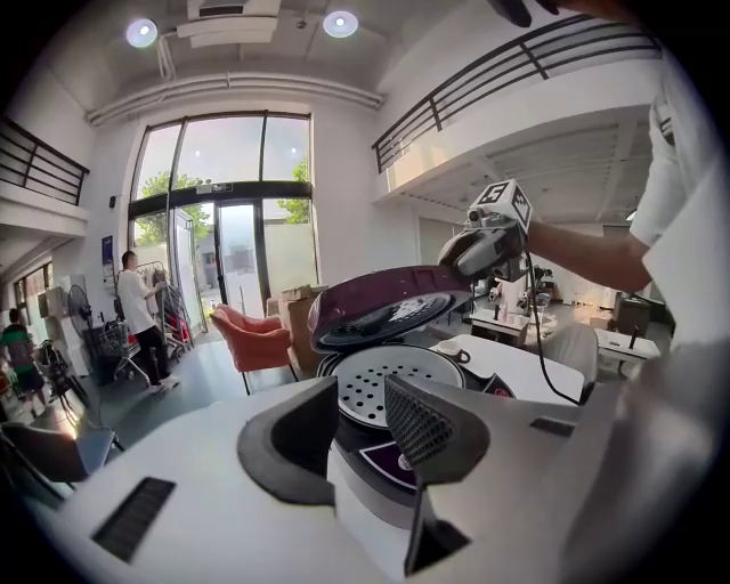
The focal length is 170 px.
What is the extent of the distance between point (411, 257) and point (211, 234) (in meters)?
3.93

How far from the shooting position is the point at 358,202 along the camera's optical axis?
3.02 m

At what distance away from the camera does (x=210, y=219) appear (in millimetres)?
2202

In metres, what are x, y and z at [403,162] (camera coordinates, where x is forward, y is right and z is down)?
(2.247, 0.668, -2.005)

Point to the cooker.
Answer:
(375,507)

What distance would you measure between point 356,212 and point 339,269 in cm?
112.3

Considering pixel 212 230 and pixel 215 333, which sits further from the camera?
pixel 215 333

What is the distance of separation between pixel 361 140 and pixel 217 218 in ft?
10.04

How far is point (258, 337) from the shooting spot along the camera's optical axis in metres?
1.33

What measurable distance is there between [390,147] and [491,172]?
1769 millimetres

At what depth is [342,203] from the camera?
288.6cm

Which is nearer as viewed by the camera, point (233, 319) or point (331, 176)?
point (233, 319)

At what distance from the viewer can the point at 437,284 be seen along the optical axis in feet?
0.65

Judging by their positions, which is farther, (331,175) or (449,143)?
(331,175)

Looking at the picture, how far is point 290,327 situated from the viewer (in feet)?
5.79

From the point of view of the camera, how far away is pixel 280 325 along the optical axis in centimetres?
195.3

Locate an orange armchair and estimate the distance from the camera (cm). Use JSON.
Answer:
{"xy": [251, 337], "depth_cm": 129.6}

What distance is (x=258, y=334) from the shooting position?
134.6 cm

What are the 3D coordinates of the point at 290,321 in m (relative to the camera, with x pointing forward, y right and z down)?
(1.734, -0.735, 0.306)
